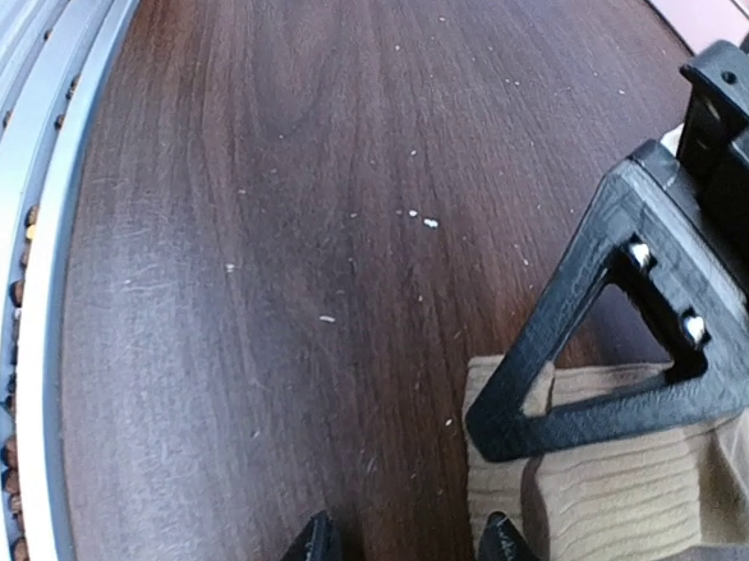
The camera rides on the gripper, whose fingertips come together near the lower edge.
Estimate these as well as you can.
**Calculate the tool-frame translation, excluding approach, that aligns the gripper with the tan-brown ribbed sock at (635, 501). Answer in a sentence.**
It's 8.5 cm to the right and 3.4 cm down in the gripper's frame.

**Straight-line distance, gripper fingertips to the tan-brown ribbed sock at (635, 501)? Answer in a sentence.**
From the end effector fingertips to the tan-brown ribbed sock at (635, 501) it is 9.6 cm.

